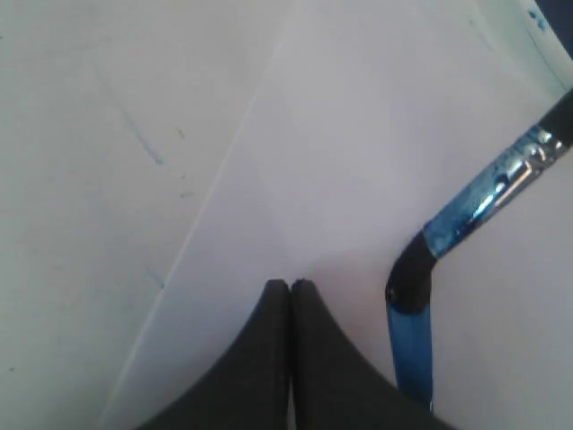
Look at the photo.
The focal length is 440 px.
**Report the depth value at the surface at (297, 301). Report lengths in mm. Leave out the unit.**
102

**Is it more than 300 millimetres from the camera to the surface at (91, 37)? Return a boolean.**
False

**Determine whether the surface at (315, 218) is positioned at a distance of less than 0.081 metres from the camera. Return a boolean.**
False

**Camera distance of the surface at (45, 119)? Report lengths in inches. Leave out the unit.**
4.6

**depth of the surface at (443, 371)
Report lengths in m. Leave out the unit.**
0.144

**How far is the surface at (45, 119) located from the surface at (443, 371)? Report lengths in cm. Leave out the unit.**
13.8

